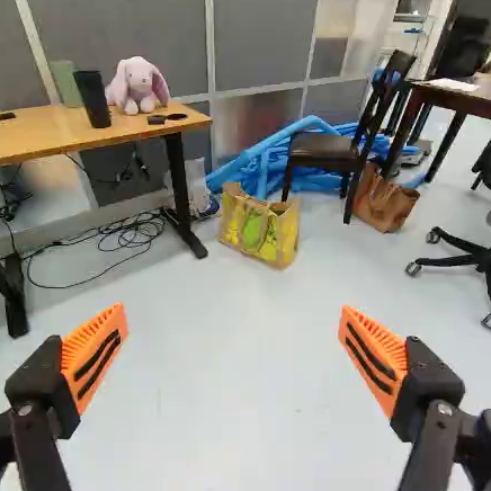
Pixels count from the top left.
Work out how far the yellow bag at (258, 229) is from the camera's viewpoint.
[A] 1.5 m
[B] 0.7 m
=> A
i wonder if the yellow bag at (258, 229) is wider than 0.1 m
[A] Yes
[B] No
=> A
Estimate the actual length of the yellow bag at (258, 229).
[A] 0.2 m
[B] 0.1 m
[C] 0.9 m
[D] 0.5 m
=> D
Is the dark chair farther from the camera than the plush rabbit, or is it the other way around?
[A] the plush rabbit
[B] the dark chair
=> B
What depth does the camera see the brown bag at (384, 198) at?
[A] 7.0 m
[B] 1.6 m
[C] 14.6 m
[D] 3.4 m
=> B
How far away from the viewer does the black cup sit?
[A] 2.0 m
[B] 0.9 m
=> B
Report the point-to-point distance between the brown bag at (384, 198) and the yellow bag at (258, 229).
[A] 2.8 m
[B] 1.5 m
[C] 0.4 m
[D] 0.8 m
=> D
